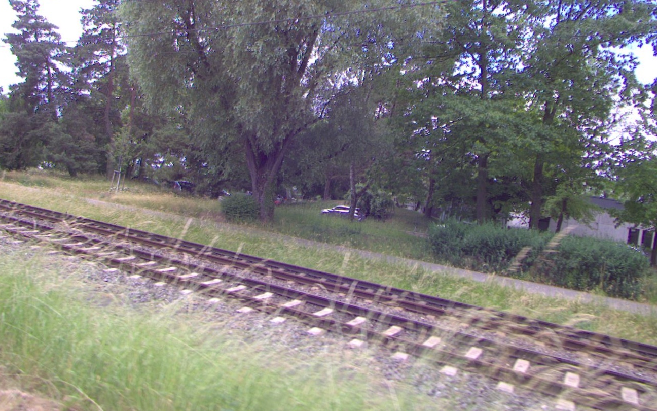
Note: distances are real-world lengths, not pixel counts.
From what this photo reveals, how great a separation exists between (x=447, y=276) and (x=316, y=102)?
12883 millimetres

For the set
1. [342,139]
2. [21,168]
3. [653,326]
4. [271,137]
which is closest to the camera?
[653,326]

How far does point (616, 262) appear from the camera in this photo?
56.8 ft

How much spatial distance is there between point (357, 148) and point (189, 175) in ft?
50.9

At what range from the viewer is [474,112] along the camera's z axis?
2197 cm

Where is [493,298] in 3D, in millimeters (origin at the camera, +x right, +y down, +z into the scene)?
(4699, 2544, 14480)

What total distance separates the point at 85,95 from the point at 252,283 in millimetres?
36580

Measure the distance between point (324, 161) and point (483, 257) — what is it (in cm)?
931

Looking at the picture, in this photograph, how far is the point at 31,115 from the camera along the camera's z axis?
130 feet

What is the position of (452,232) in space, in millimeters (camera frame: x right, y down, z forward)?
(5162, 1077, 21046)

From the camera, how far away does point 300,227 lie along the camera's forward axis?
28.6 meters

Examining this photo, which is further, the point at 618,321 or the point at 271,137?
the point at 271,137

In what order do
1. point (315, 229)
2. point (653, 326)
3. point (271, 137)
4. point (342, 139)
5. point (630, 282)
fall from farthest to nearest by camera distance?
point (315, 229), point (342, 139), point (271, 137), point (630, 282), point (653, 326)

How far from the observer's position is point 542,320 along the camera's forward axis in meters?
12.6

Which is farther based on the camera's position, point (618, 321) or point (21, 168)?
point (21, 168)

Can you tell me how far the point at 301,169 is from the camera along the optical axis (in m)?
24.9

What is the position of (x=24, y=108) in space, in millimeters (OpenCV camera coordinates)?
(-24454, -7489, 39388)

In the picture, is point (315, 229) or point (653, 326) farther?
point (315, 229)

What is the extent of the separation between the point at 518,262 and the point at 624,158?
14.5 meters

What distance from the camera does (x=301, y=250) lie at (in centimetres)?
1841

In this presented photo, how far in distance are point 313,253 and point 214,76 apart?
1180 centimetres

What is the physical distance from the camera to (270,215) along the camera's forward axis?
25.6 m

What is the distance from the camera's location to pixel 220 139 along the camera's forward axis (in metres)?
26.6
